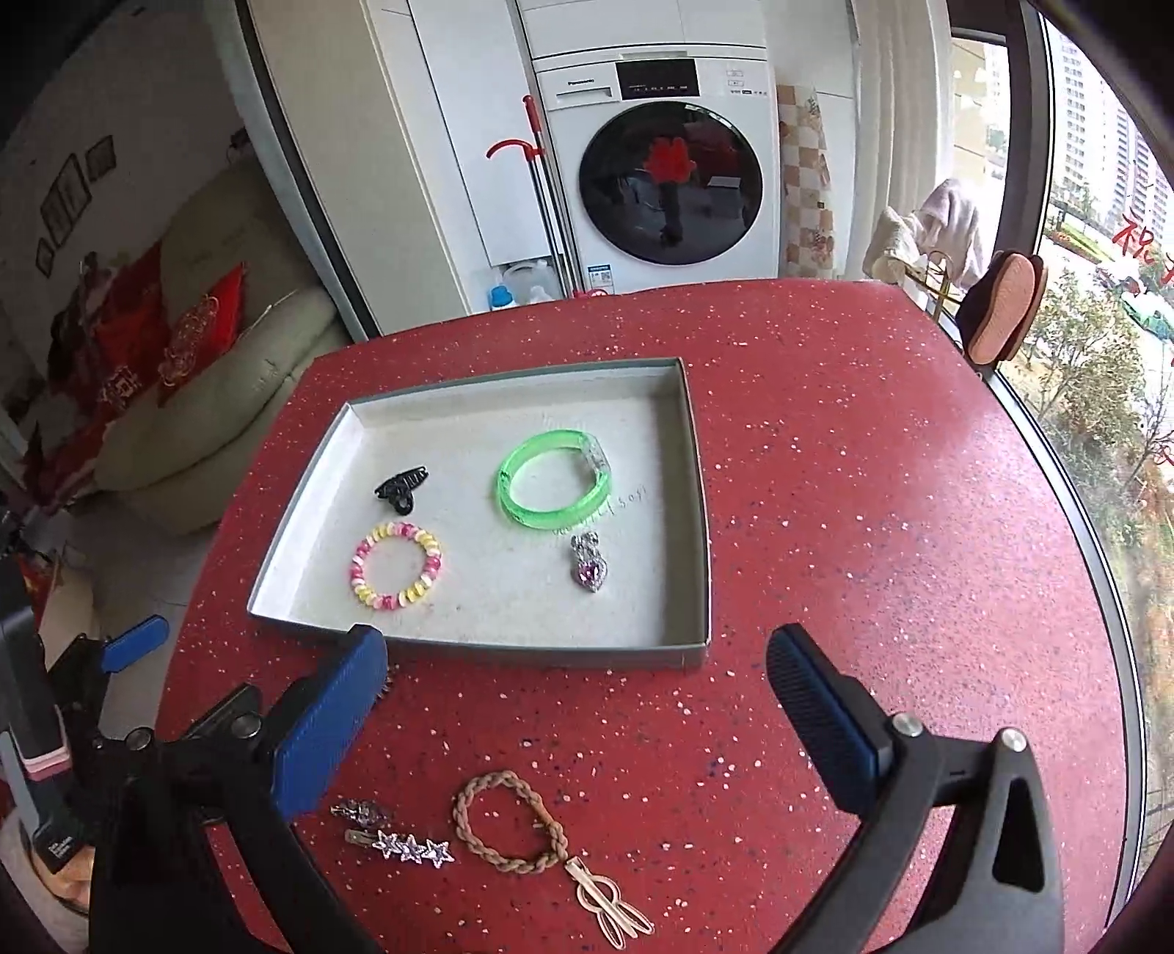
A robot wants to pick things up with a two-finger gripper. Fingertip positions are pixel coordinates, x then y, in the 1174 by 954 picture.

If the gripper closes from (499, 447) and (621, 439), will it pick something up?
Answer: No

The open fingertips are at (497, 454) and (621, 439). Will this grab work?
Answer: No

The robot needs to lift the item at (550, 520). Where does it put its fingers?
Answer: [[489, 504], [619, 459]]

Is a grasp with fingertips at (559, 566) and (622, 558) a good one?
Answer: Yes

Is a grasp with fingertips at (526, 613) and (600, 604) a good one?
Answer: No

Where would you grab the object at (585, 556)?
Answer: [[558, 569], [623, 558]]

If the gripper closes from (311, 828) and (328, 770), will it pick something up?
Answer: No

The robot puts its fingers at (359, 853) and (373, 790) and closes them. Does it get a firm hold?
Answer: Yes

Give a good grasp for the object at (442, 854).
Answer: [[361, 860], [382, 788]]

